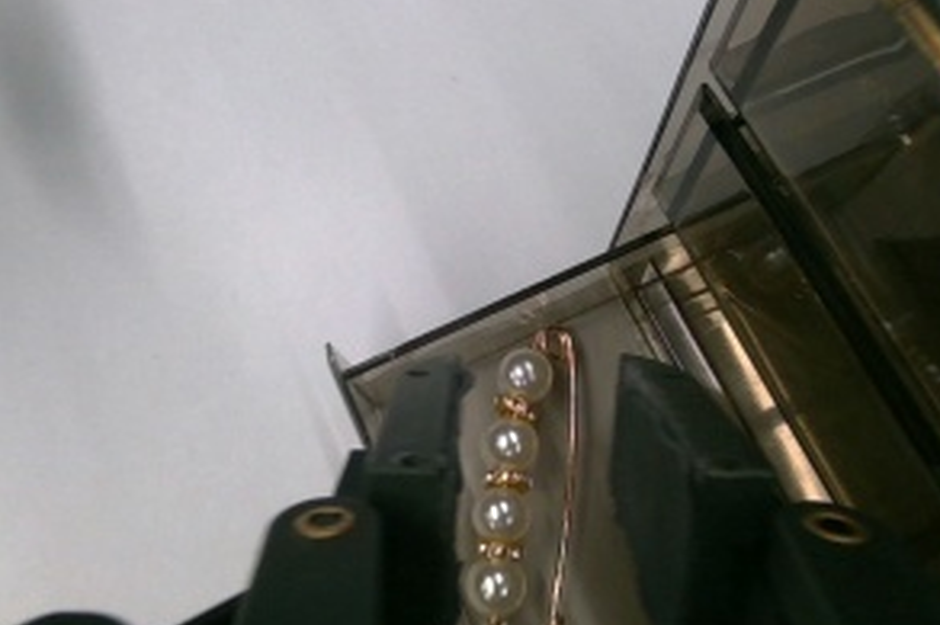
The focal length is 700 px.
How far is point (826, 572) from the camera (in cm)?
6.1
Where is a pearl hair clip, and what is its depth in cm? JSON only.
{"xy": [495, 575], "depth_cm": 14.3}
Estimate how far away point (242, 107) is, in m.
0.180
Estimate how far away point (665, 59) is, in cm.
18.1
